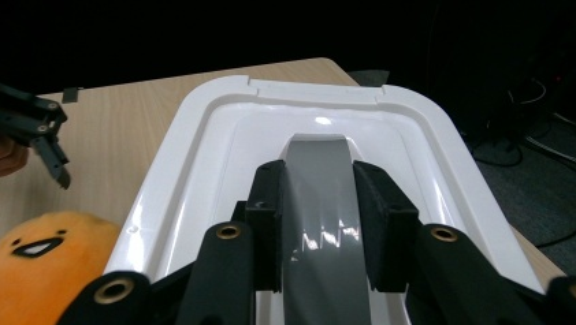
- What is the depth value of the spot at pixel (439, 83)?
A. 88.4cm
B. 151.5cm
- B. 151.5cm
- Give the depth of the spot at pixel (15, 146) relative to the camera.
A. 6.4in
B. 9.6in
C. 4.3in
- B. 9.6in
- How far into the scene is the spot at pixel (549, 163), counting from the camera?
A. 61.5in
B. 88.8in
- A. 61.5in
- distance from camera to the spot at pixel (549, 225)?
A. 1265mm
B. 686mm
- A. 1265mm
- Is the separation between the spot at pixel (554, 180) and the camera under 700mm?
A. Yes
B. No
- B. No
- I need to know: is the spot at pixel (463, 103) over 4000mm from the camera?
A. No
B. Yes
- A. No
